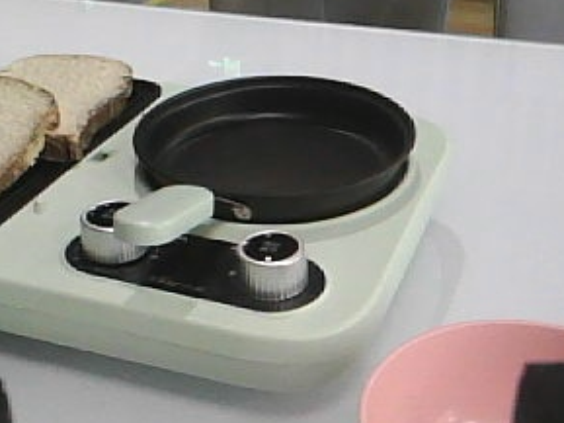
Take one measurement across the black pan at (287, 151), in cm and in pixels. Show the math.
Physical span: about 15.7 cm
Edges: (135, 149), (410, 149)
Span in pixels = 410 - 135 = 275 px
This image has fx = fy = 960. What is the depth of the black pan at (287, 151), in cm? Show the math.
Depth = focal length * physical span / span in pixels = 960 * 15.7 / 275 = 54.8 cm
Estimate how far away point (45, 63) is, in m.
0.68
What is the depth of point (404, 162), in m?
0.52
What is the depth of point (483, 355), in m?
0.41
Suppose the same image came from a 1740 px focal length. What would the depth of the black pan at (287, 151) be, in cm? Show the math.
Depth = focal length * physical span / span in pixels = 1740 * 15.7 / 275 = 99.3 cm
